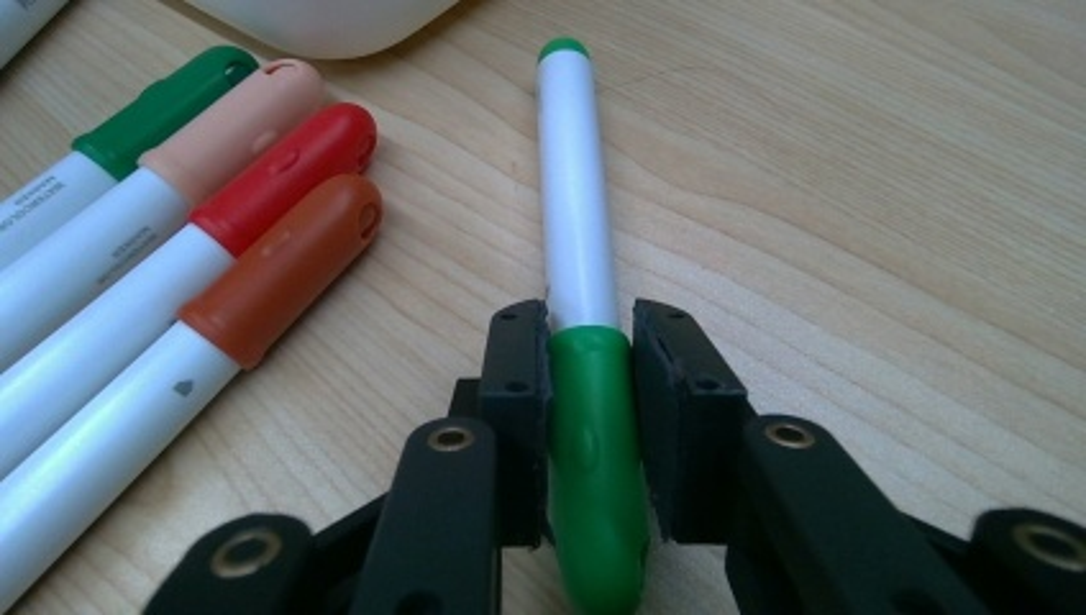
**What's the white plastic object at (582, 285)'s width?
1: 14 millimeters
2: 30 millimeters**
1

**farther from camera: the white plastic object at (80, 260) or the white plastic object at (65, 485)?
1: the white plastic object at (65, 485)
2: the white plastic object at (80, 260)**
2

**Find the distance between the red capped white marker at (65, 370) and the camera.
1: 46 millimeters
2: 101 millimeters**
2

